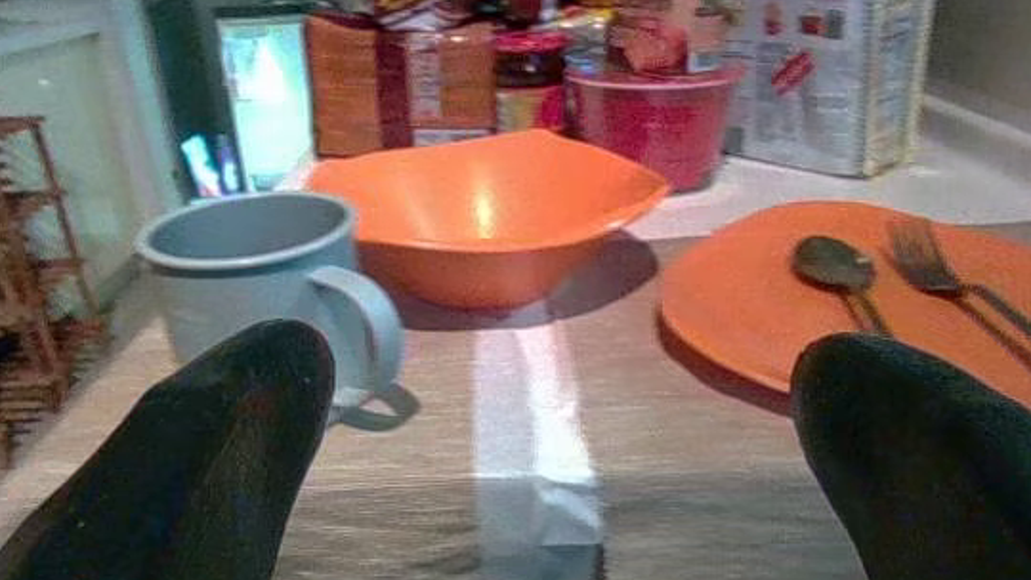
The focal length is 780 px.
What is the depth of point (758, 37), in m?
0.587
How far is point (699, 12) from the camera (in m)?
0.515
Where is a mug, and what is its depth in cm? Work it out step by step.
Pixel: (260, 277)
Edge pixels: (172, 342), (360, 272)
Size in the image = √((360 − 172)² + (342 − 272)²) = 201 px
True size ≈ 7.7 cm
Distance from the camera = focal length × true size / size in the image = 780 × 7.7 / 201 = 29.9 cm
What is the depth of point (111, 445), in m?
0.070
